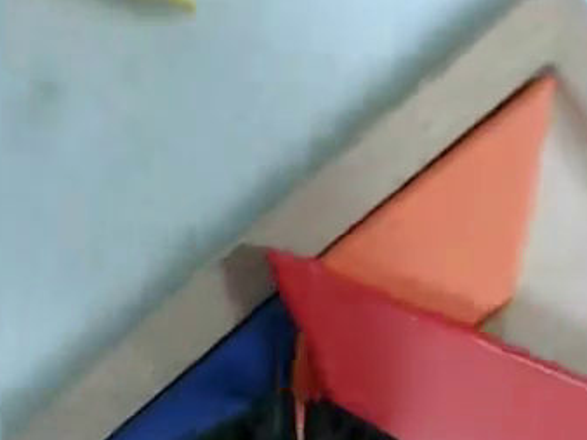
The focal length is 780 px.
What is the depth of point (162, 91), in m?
0.14
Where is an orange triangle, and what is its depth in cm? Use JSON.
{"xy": [441, 246], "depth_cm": 14.4}
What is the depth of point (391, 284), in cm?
14.5
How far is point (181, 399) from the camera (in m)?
0.15
